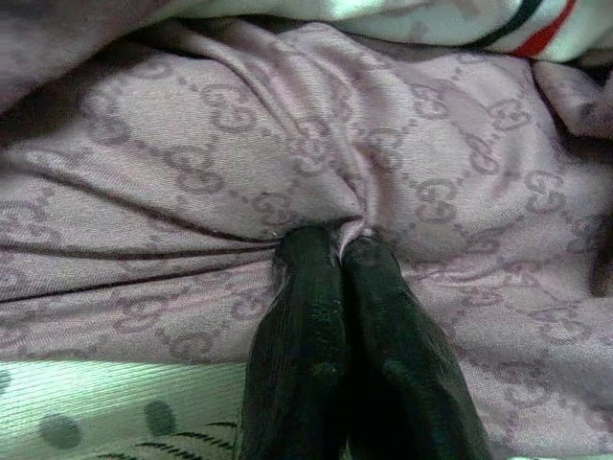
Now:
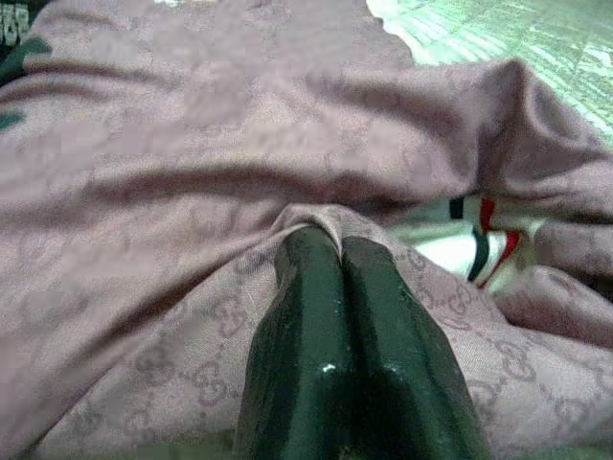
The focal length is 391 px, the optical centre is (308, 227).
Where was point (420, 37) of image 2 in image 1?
out of view
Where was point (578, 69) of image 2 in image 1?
out of view
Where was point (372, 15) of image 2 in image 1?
out of view
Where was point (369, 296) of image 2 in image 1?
on the gripper
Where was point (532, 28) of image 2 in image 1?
out of view
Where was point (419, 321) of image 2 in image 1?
on the gripper
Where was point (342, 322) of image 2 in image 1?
on the gripper
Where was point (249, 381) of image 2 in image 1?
on the gripper
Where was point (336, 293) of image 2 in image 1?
on the gripper
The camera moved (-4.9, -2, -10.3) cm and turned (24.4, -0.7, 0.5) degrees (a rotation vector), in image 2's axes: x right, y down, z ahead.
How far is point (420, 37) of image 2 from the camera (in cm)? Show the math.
In image 1: out of view, so can't triangulate
Depth by eye: about 55.2 cm
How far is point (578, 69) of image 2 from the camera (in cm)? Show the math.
In image 1: out of view, so can't triangulate
Depth by eye: about 55.6 cm
